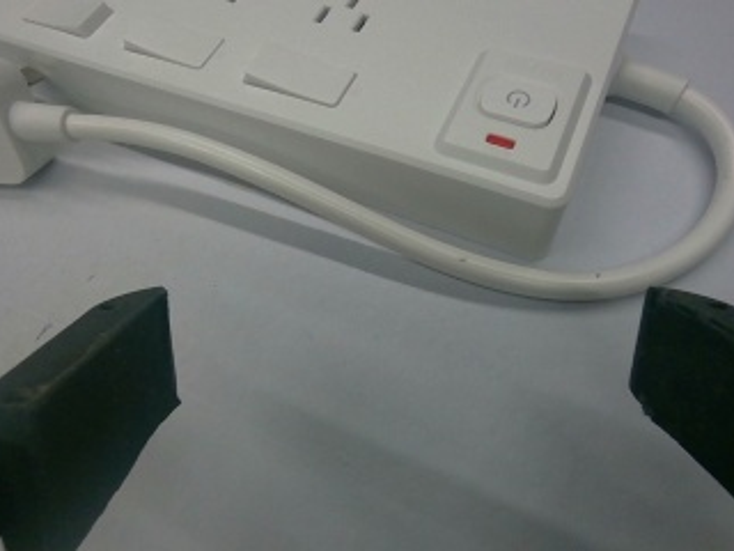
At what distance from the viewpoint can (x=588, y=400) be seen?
11.5 cm

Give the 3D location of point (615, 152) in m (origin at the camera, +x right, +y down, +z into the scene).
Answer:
(0.073, -0.036, 0.147)

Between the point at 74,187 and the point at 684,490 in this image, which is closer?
the point at 684,490

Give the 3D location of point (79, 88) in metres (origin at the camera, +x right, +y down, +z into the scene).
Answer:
(-0.094, -0.061, 0.160)

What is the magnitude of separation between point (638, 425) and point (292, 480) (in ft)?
0.256

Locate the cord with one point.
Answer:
[420,244]

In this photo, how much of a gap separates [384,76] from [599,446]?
0.343 ft

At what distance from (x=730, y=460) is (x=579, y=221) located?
7.7cm

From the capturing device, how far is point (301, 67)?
137mm

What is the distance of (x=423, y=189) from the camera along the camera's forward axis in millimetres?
125

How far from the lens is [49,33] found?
0.155 metres

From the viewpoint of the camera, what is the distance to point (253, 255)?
0.459ft

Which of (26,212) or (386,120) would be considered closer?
(386,120)

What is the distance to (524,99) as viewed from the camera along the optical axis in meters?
0.123

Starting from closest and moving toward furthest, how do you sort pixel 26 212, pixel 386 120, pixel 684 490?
pixel 684 490, pixel 386 120, pixel 26 212

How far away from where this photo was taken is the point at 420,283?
5.20 inches

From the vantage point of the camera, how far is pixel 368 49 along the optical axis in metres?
0.139
